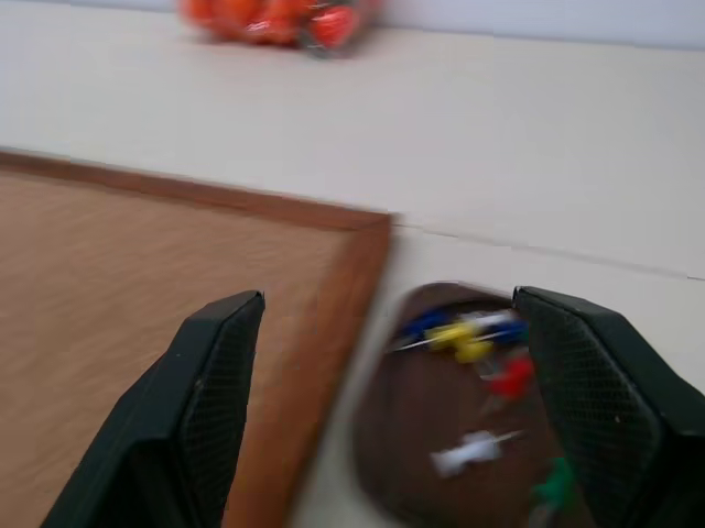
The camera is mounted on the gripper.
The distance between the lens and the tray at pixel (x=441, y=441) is 15.8 centimetres.
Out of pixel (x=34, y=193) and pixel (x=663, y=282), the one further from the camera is pixel (x=34, y=193).
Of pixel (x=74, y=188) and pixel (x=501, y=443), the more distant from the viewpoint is pixel (x=74, y=188).
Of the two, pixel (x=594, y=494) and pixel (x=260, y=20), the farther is pixel (x=260, y=20).
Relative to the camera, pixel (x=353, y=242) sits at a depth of 23.2 centimetres.
